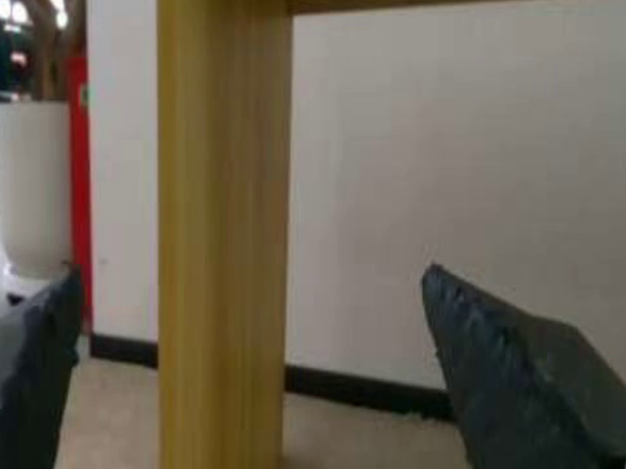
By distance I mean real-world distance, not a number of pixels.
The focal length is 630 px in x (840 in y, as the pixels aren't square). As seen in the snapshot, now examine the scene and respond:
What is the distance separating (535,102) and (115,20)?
3.010 ft

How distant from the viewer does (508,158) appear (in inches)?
48.90

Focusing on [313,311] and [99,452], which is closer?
[99,452]

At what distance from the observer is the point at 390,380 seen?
132.3cm

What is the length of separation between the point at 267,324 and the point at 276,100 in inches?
10.16

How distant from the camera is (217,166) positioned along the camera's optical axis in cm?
77.1

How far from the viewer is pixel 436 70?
1.267 metres

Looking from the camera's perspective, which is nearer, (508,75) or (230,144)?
(230,144)

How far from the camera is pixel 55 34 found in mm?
1942

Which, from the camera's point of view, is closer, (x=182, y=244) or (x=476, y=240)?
(x=182, y=244)

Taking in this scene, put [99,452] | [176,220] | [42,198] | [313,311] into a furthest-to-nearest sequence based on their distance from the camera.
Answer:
[42,198]
[313,311]
[99,452]
[176,220]

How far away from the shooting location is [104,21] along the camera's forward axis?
1490 mm

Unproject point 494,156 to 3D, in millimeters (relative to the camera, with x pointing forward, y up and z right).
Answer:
(1248, 105, 324)

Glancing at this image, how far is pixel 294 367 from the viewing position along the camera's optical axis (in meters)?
1.376

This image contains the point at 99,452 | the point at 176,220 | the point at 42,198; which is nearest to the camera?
the point at 176,220

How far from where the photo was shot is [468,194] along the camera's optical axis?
1.265 metres

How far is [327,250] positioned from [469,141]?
0.314 metres

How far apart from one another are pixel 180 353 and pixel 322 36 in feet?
2.468

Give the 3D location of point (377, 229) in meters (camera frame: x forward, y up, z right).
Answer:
(1.317, 0.005, 0.123)

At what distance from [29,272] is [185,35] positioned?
1.391 m

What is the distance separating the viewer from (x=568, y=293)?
4.018ft

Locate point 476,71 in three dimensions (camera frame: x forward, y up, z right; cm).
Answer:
(124.8, 22.0, 28.9)

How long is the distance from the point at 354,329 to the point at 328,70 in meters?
0.400
